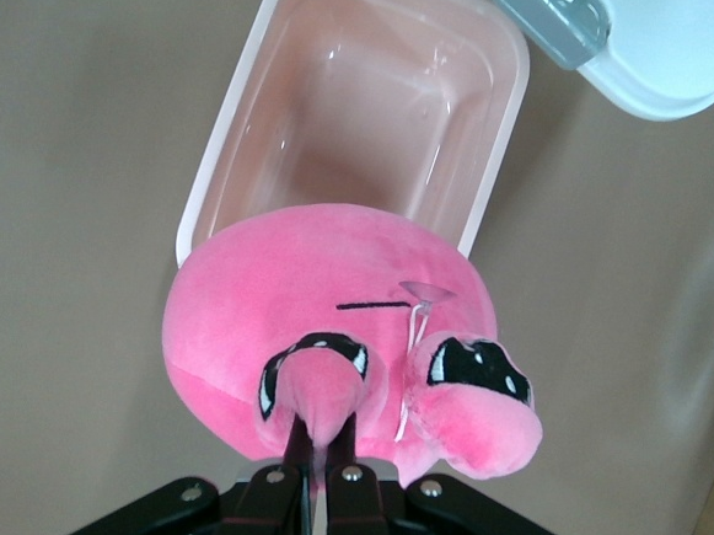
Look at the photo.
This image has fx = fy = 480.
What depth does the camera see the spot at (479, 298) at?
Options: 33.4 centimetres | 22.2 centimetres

22.2 centimetres

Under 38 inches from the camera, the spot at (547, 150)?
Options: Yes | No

Yes

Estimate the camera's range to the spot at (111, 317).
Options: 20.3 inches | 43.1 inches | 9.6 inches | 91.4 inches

20.3 inches

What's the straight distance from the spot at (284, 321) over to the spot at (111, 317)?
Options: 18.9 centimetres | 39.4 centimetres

39.4 centimetres

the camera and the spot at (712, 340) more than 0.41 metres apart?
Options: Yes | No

Yes

